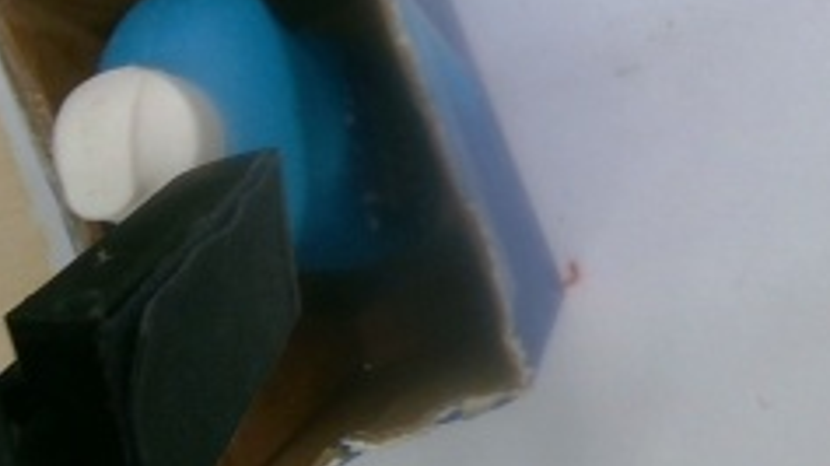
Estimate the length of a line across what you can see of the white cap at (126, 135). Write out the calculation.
True size ≈ 3.1 cm
Edges: (62, 175), (200, 91)
Size in pixels = sqrt((200 - 62)^2 + (175 - 91)^2) = 162 px
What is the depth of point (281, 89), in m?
0.19
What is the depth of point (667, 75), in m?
0.34
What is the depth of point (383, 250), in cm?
25.5
